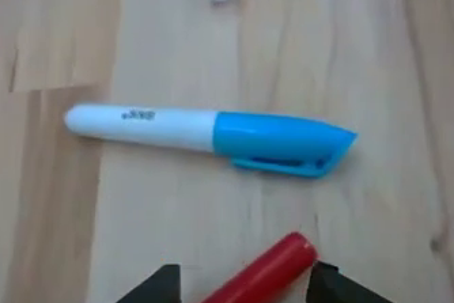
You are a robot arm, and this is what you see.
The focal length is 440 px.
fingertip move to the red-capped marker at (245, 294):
left 0 mm, down 4 mm and forward 3 mm
